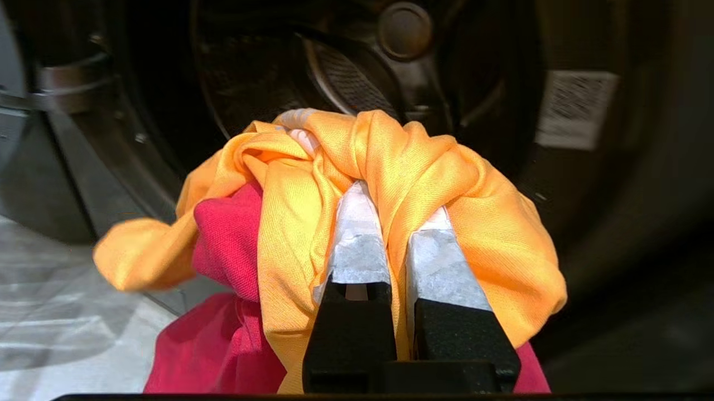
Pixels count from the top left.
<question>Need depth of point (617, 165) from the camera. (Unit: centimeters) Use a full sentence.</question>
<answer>In camera coordinates, point (617, 165) has a depth of 27 centimeters.</answer>
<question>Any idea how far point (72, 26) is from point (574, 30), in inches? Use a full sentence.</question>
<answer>A string stretched from point (72, 26) to point (574, 30) would measure 19 inches.</answer>
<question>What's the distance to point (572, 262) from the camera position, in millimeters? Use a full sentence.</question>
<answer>In camera coordinates, point (572, 262) has a depth of 335 millimeters.</answer>
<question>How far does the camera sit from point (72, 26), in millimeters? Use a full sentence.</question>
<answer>Point (72, 26) is at a depth of 375 millimeters.</answer>
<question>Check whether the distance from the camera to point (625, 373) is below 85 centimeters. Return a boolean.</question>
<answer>True</answer>
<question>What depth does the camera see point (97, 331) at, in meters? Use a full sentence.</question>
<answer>Point (97, 331) sits 0.69 meters from the camera.</answer>
